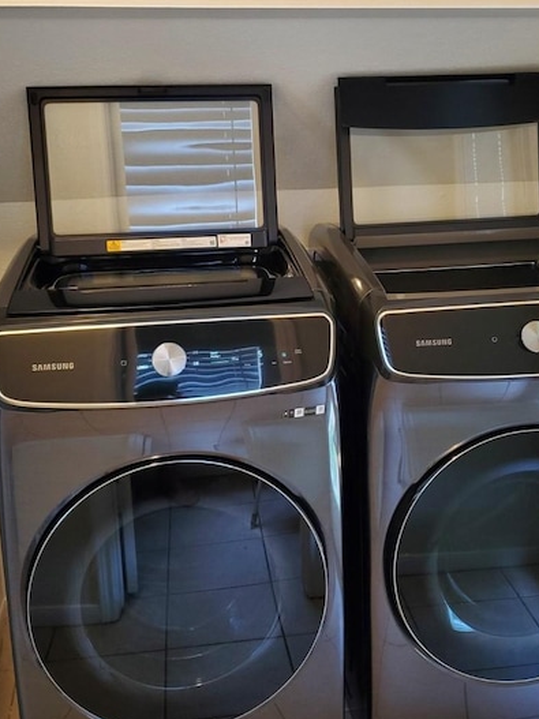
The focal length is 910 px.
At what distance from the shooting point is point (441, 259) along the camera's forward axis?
1853 millimetres

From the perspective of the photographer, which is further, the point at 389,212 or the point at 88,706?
the point at 389,212

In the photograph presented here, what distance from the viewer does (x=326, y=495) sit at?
1.53m

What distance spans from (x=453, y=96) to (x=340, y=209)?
0.33 meters

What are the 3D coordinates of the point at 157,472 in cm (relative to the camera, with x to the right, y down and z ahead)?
(-18, 18, 147)

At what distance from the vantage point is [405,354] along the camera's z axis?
4.88 feet

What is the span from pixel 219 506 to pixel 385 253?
2.22 ft

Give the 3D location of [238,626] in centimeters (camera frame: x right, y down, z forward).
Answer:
(-5, 46, 158)

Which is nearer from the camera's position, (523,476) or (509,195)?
(523,476)

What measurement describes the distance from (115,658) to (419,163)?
3.84 feet

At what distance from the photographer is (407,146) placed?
1944mm

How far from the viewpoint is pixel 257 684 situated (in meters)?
1.61

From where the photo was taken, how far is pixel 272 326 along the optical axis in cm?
145

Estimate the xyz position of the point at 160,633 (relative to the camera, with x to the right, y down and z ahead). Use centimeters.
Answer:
(-18, 46, 156)

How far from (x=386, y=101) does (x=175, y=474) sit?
89cm

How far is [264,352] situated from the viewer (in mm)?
1446

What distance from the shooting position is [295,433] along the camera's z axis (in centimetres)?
148

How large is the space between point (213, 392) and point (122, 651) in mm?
480

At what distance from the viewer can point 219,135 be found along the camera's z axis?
1.83 meters

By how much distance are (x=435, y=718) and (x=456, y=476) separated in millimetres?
490

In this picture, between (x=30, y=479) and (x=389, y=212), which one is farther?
(x=389, y=212)
